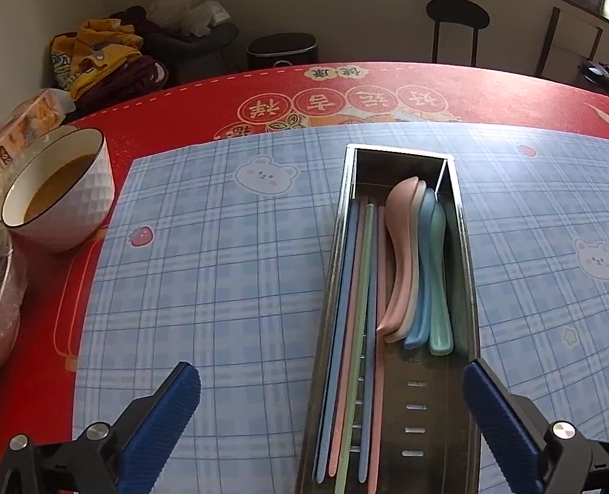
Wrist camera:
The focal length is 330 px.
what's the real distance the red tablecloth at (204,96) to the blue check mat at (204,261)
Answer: 0.314 metres
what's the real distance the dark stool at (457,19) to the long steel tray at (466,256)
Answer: 1.183 metres
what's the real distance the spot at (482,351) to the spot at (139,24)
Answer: 1.062 metres
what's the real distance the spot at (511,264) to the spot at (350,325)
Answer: 0.153 metres
